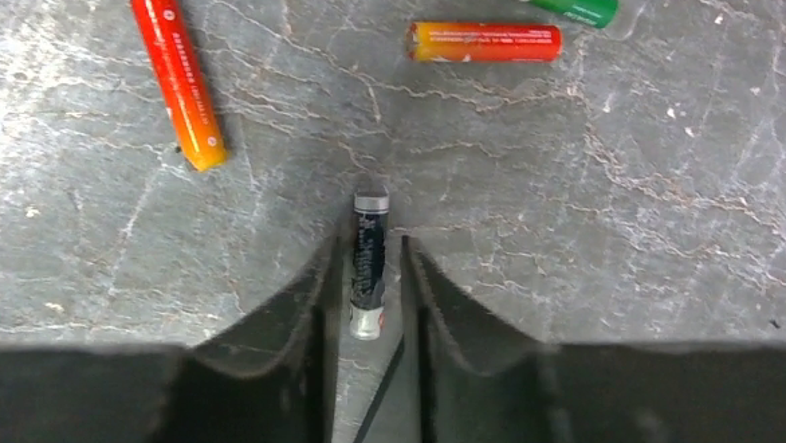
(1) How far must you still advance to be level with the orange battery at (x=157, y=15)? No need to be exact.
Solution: Still 3 cm.
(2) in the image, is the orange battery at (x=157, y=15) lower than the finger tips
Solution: No.
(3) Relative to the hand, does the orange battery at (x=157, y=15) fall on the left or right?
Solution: Left for the orange battery at (x=157, y=15).
